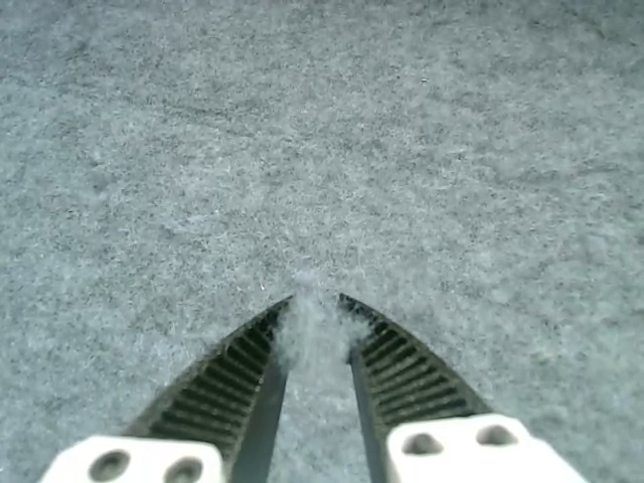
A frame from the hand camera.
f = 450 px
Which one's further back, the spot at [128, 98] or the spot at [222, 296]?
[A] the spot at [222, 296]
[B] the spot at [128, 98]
B
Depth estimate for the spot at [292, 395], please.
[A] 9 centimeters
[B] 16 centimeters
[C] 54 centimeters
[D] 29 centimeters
B
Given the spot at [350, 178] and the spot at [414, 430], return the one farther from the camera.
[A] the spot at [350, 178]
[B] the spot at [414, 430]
A
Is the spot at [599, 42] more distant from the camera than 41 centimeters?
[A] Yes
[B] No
B
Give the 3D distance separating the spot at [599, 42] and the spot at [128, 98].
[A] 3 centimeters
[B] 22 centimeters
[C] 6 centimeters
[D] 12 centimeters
B
